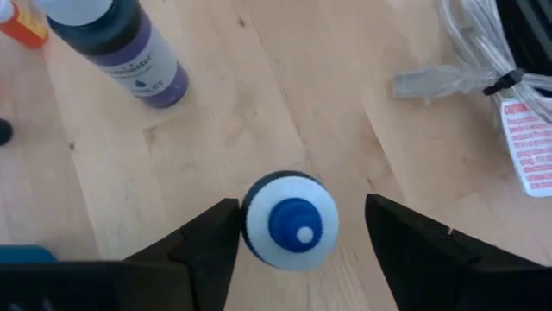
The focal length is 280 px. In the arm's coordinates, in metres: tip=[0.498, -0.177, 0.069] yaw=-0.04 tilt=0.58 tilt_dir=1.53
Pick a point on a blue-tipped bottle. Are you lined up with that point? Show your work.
Blue-tipped bottle: pixel (291, 221)
Spot straight below the gripper: (303, 203)
Gap right in the image ≈ -0.006 m
Gap up in the image ≈ -0.006 m
Image right, in the arm's axes = (cos(yaw), sin(yaw)) = (cos(-0.04), sin(-0.04)) = (0.999, -0.040)
Image up, in the arm's axes = (-sin(yaw), cos(yaw)) = (0.040, 0.999)
Move = gap right * image right + gap up * image up = -0.006 * (0.999, -0.040) + (-0.006) * (0.040, 0.999) = (-0.006, -0.006) m
New position = tip + move = (0.498, -0.177) + (-0.006, -0.006) = (0.492, -0.183) m
Length of the move = sqrt((-0.006)^2 + (-0.006)^2) = 0.008 m
Lined up (within 0.02 m)? 0.008 < 0.02, so yes
